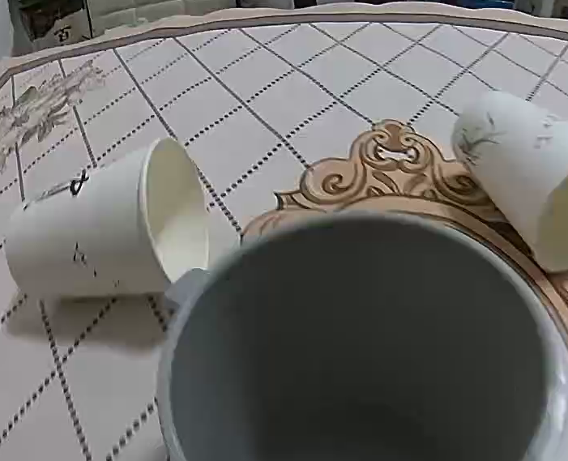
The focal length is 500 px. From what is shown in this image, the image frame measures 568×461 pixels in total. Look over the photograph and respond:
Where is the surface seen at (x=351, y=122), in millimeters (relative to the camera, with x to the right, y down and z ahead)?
(42, -72, 326)

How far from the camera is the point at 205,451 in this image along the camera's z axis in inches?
3.78

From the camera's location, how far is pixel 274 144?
1.039 feet

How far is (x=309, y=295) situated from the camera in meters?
0.122

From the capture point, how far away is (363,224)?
11.6 centimetres

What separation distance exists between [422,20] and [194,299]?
0.438 metres

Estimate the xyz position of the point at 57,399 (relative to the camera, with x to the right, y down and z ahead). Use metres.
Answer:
(-0.108, 0.071, 0.207)

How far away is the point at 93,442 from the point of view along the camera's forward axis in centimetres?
18.9

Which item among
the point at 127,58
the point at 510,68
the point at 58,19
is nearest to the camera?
the point at 510,68

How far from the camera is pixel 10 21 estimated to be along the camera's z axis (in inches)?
34.40

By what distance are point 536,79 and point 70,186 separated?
35.2cm

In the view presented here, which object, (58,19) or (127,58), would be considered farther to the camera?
(58,19)

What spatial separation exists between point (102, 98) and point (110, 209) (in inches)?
9.73

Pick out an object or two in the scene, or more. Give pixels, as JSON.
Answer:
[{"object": "grey mug", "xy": [357, 395]}]

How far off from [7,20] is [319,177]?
0.940 m

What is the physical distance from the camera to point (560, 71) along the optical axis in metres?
0.378

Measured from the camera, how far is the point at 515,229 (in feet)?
0.741

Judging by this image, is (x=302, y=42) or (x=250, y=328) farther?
(x=302, y=42)
